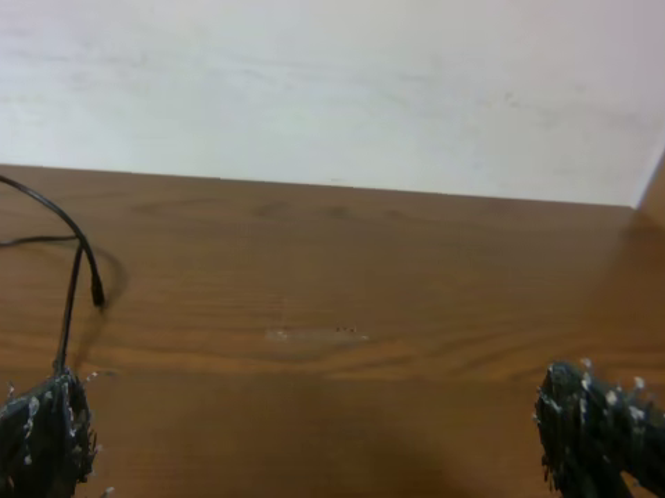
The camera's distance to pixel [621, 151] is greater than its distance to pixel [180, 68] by 0.117 m.
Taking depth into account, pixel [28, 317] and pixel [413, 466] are 0.302 m apart.
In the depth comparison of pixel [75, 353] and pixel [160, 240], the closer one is pixel [75, 353].
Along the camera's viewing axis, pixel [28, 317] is 0.335 m out.
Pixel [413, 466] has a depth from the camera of 0.274 m.
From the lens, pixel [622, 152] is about 0.647 m away.
